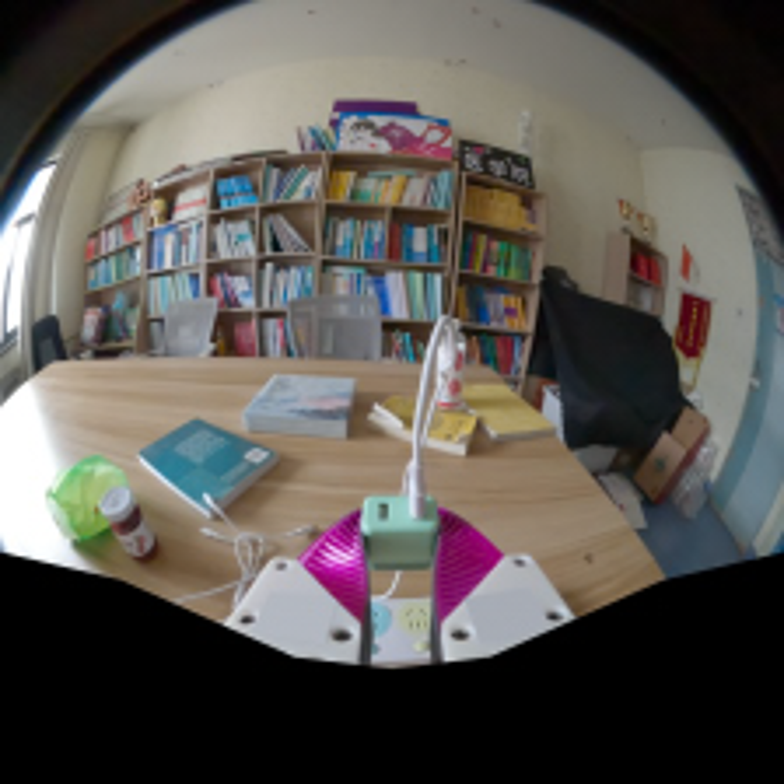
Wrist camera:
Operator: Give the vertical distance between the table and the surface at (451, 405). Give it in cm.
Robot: about 2.8 cm
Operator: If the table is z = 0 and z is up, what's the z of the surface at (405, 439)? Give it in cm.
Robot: about 0.0 cm
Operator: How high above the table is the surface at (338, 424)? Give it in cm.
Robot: about 3.2 cm
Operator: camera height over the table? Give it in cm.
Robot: about 31.5 cm
